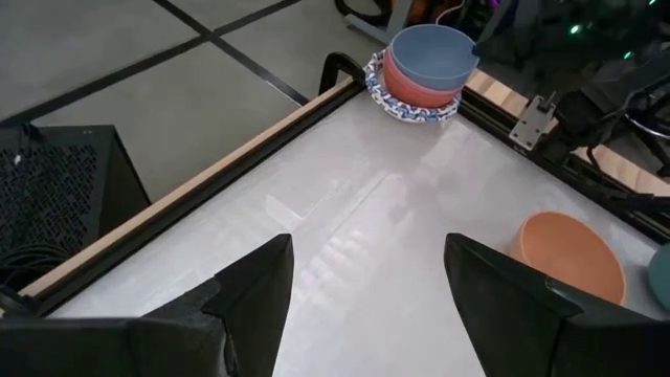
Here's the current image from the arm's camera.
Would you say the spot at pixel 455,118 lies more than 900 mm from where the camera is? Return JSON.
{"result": false}
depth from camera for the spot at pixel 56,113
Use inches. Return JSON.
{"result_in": 62}
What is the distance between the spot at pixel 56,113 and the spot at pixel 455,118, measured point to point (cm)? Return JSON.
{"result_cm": 180}
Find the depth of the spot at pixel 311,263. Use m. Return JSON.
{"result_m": 0.46}
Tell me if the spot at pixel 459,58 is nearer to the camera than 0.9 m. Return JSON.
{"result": true}
